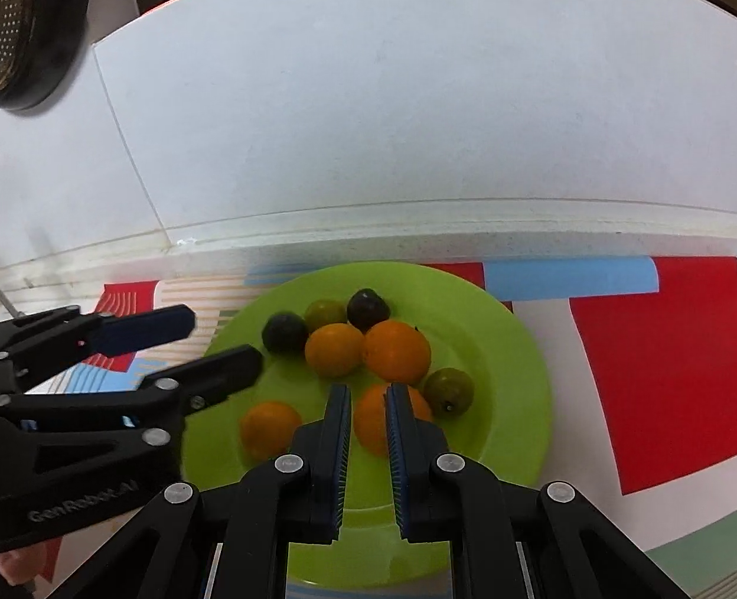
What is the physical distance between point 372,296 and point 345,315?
22mm

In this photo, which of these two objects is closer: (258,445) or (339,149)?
(258,445)

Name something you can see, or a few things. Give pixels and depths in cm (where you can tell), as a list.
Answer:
- strainer (2, 7)
- green plate (510, 361): 20.2 cm
- orange (374, 420): 17.2 cm

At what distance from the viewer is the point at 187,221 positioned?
287 millimetres

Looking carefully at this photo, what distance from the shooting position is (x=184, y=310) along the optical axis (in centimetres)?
17.0

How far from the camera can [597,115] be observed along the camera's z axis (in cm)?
19.0

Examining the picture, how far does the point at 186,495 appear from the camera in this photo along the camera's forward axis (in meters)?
0.063

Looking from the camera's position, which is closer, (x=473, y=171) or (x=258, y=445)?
(x=258, y=445)

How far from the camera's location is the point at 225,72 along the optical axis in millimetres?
195

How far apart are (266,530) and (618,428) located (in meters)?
0.208

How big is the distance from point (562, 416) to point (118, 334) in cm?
24.3

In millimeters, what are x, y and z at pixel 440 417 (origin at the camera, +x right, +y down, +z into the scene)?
(39, 64, 188)

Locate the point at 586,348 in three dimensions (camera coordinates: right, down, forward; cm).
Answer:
(14.9, 3.4, 21.5)

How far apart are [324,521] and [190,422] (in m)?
0.169

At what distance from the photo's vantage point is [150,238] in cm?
30.1

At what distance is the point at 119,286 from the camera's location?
0.317 metres

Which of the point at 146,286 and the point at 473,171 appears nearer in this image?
the point at 473,171

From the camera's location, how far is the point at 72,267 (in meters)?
0.326
